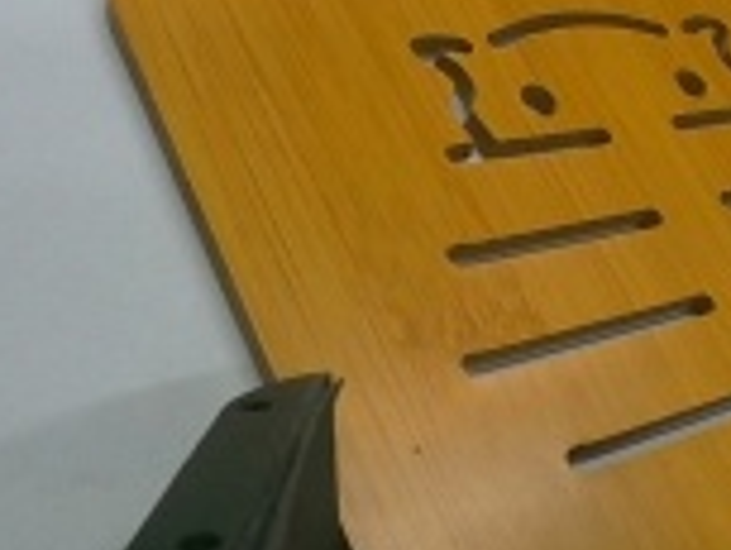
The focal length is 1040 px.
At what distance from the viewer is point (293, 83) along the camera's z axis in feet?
0.473

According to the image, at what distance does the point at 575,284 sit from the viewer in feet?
0.452

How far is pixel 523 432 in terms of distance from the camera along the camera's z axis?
0.122 metres

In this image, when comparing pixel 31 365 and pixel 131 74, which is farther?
pixel 131 74

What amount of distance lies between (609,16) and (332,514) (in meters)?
0.113

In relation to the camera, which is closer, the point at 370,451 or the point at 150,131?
the point at 370,451

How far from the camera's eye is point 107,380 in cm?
11.5

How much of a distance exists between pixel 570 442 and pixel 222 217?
50 millimetres

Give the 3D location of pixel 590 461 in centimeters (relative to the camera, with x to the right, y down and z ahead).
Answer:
(2.8, 2.3, 12.4)

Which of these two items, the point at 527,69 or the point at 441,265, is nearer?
the point at 441,265

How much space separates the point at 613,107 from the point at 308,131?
5.1 centimetres

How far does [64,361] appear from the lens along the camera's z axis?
11.5cm

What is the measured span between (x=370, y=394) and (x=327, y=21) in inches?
2.36

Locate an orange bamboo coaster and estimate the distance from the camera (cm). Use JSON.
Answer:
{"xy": [317, 112], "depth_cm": 14.2}

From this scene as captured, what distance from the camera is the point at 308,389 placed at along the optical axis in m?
0.090

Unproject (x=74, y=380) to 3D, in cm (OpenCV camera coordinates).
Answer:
(-3.1, 1.2, 11.4)

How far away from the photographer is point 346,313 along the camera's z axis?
4.93 inches

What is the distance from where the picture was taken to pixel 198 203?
129mm
